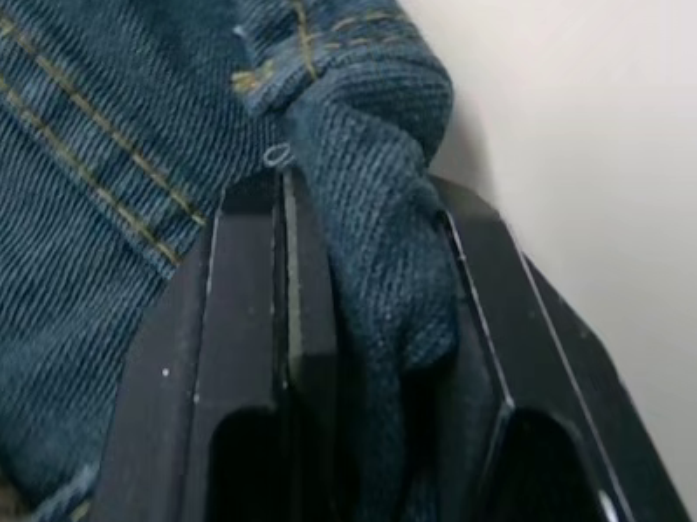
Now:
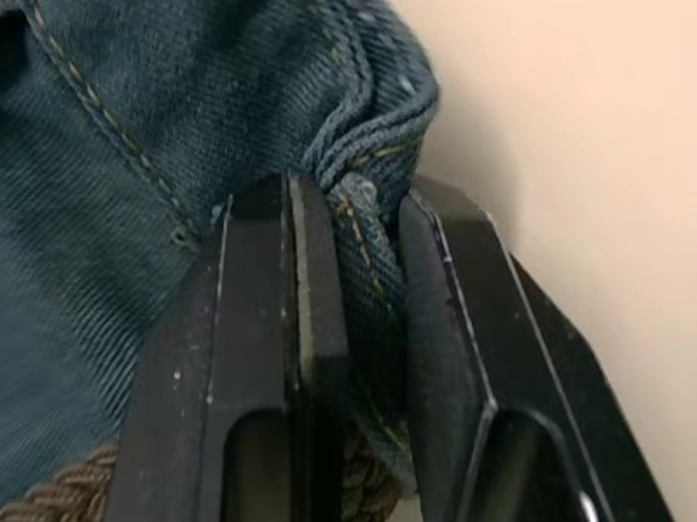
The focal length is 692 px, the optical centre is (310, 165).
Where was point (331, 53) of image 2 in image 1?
moved
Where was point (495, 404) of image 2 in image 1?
on the gripper
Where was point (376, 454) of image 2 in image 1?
moved
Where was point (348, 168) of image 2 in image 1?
moved
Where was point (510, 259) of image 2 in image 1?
on the gripper
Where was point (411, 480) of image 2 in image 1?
on the gripper
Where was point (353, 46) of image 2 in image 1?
moved
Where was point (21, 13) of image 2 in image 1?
moved
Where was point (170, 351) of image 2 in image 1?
on the gripper
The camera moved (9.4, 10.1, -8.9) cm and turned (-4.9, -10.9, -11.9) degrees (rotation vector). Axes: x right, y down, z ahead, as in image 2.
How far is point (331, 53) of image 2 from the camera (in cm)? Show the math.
In image 1: it moved, so can't triangulate
Depth ~ 9.6 cm
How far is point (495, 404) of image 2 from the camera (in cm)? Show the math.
In image 1: it moves with the camera, so can't triangulate
Depth ~ 5.8 cm
